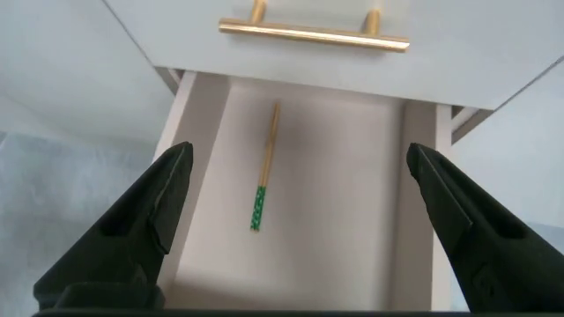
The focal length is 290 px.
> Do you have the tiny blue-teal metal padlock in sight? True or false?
False.
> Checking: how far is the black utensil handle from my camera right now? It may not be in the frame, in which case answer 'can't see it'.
can't see it
